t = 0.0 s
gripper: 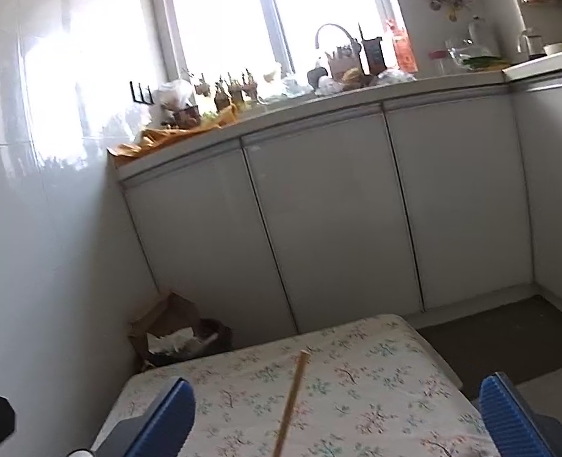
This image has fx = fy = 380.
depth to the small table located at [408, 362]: 518mm
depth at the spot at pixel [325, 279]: 1083mm
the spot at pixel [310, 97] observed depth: 1452mm
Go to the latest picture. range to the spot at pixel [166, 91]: 1500mm
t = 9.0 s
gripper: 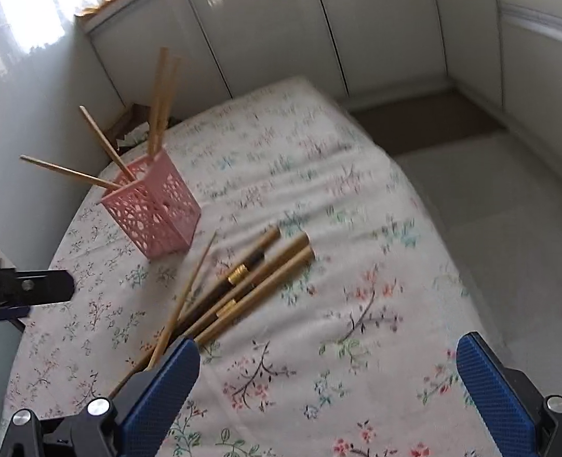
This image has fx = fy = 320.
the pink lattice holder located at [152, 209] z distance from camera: 319mm
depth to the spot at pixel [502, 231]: 549mm
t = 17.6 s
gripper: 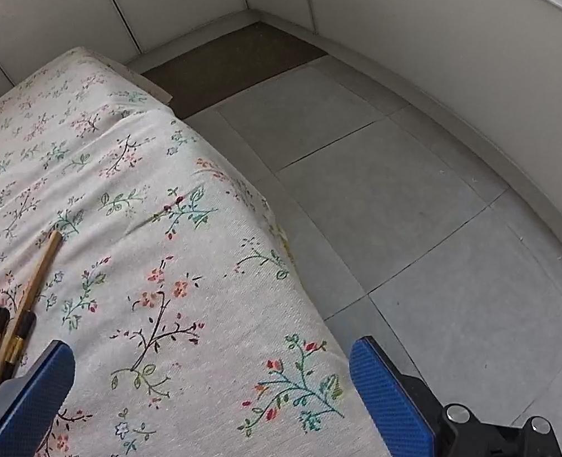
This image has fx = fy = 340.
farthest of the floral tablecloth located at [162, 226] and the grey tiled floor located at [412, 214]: The grey tiled floor
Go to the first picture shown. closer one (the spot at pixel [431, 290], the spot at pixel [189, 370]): The spot at pixel [189, 370]
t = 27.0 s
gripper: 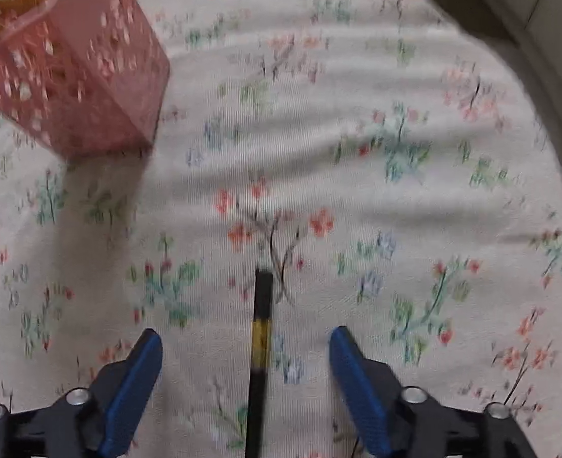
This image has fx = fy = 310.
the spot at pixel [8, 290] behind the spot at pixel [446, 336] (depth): 25mm
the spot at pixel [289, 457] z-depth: 101mm
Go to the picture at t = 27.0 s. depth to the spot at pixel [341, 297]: 119mm
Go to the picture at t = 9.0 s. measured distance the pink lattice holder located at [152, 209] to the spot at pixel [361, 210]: 211mm
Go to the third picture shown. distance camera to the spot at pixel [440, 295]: 467mm
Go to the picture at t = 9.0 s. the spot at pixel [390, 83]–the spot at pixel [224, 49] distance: 602mm
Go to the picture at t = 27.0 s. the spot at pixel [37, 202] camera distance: 151mm
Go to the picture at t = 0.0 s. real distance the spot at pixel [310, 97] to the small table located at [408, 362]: 1188mm
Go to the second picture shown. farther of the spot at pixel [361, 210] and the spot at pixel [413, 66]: The spot at pixel [413, 66]
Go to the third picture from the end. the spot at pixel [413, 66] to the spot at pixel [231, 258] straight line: 1061mm
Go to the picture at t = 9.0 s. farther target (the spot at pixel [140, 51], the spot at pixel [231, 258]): The spot at pixel [140, 51]
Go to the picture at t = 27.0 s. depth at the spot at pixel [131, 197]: 143mm
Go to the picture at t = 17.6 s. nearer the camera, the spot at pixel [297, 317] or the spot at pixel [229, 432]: The spot at pixel [229, 432]
